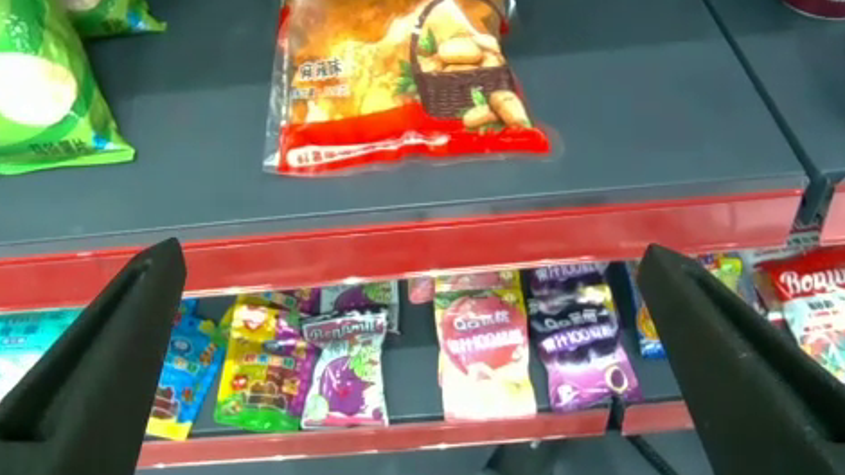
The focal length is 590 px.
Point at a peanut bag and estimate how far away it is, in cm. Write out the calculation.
Position in the image: (394, 89)
Edge pixels: (275, 65), (507, 65)
Size in pixels = 507 - 275 = 232 px
True size: about 14.8 cm
Depth = focal length * true size / size in pixels = 590 * 14.8 / 232 = 37.6 cm
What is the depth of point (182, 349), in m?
0.767
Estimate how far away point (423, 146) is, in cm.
38.3
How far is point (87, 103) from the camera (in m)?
0.393
